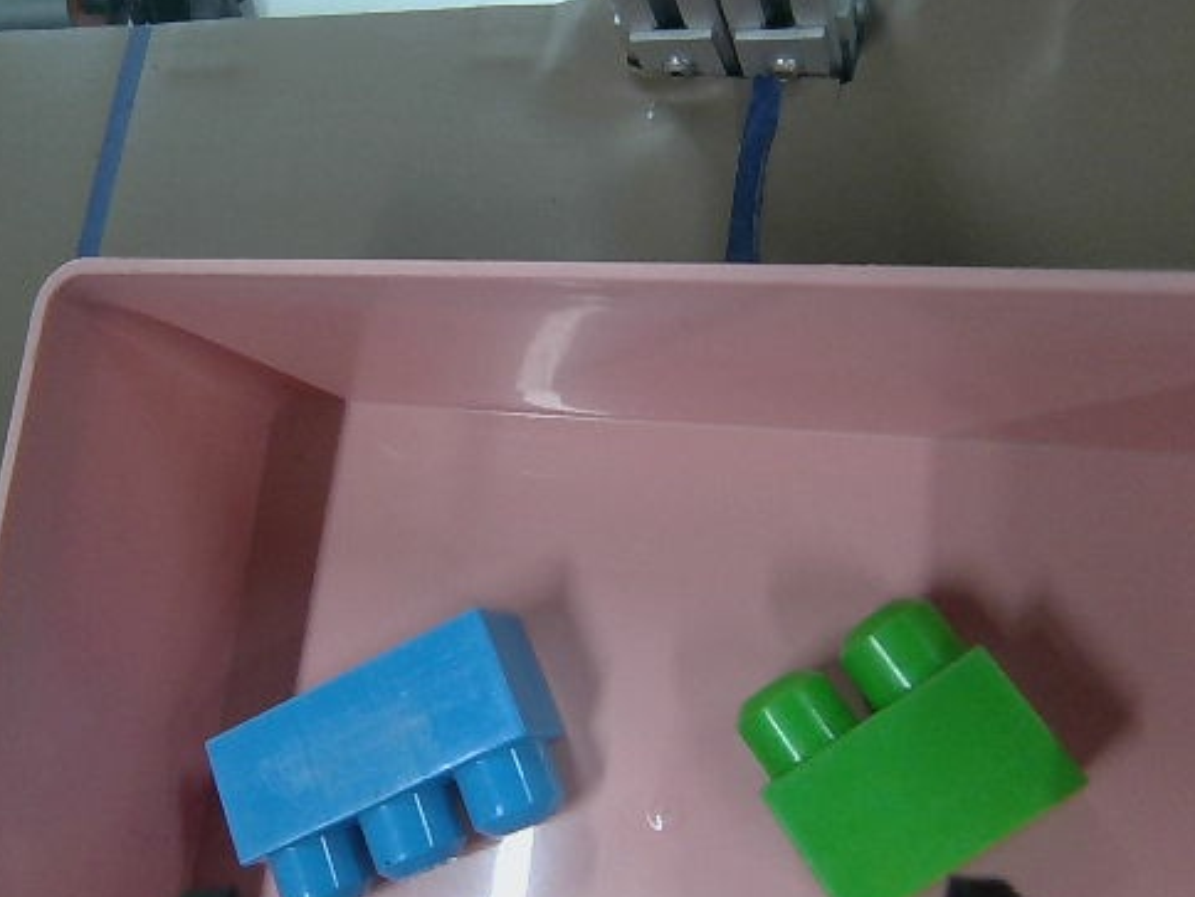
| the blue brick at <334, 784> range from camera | 12.6 inches |
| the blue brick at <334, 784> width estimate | 2.2 inches |
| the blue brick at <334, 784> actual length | 3.9 inches |
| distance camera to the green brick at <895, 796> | 10.5 inches |
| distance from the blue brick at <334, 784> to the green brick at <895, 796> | 5.8 inches |
